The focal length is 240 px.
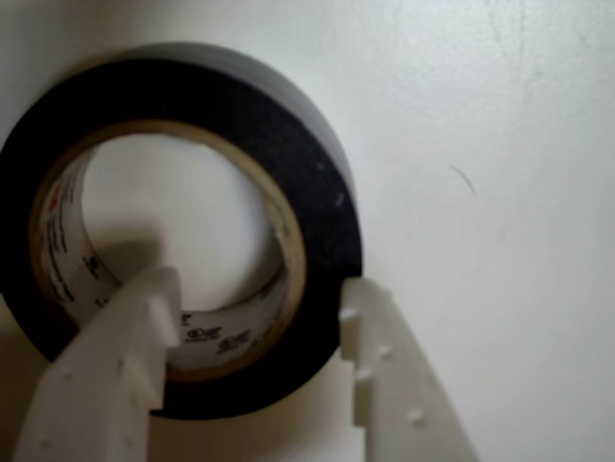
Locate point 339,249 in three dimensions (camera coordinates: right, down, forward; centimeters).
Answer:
(1.6, 0.8, 9.5)

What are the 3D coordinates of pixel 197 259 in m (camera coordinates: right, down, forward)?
(-0.055, 0.015, 0.126)

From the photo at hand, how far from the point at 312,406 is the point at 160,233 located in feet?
0.454

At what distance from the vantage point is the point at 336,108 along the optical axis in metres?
0.108

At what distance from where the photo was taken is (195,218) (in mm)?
121

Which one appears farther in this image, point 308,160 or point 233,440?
point 233,440

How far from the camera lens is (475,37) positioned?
0.333 feet

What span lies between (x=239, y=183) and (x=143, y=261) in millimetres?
67

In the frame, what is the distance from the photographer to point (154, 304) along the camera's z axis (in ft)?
0.272

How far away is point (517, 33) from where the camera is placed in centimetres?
10.1

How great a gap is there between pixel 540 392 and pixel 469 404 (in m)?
0.047

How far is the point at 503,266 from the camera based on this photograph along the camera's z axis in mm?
129

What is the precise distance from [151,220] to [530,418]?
26.8cm

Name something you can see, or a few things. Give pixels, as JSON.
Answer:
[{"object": "white table", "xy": [500, 144]}]

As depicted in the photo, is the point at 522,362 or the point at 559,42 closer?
the point at 559,42

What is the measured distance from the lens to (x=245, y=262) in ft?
0.416

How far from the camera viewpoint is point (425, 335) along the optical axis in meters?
0.139
